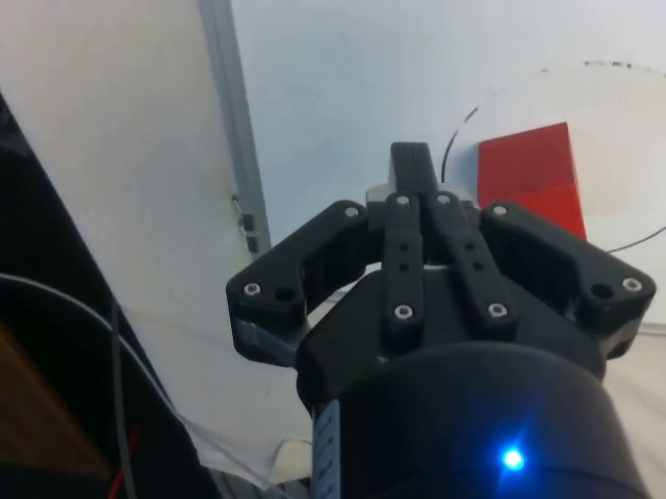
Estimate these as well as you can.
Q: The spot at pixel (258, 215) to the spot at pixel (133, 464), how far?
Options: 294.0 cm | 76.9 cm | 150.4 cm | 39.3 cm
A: 76.9 cm
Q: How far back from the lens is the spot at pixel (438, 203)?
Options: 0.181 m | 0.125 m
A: 0.181 m
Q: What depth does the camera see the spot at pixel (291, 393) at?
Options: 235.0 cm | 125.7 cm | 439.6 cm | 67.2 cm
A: 67.2 cm
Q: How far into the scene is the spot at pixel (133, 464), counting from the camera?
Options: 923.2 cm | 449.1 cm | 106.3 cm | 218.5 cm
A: 106.3 cm
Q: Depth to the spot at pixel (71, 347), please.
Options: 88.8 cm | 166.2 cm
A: 88.8 cm
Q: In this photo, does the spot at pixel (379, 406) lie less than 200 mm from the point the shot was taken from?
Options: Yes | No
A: Yes
